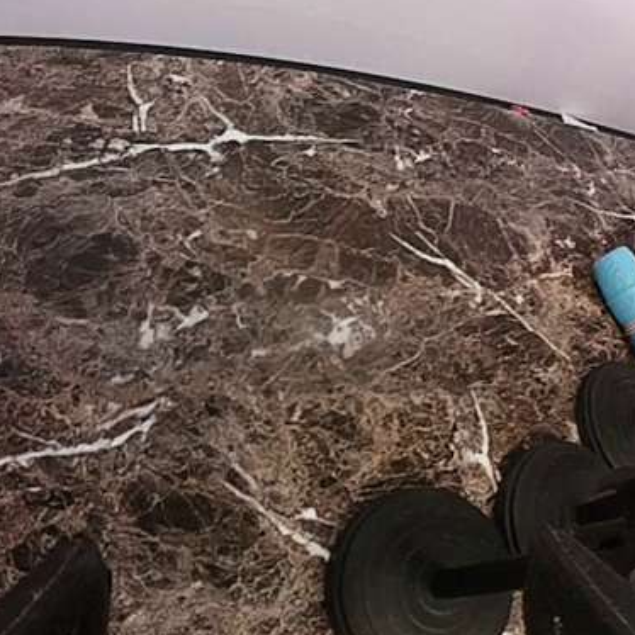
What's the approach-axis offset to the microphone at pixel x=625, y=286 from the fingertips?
Around 0.332 m forward.
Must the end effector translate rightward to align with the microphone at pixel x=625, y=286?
yes
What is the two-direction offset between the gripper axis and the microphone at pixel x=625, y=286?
Move 0.266 m right and 0.107 m down.
